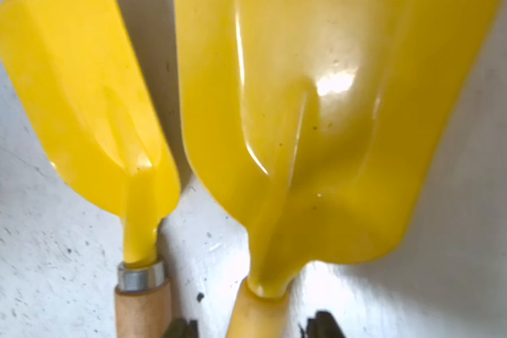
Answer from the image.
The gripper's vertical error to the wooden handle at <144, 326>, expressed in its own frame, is 30 millimetres down.
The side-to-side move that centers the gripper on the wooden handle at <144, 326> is 39 millimetres to the left.
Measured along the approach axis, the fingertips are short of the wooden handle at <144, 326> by 25 millimetres.
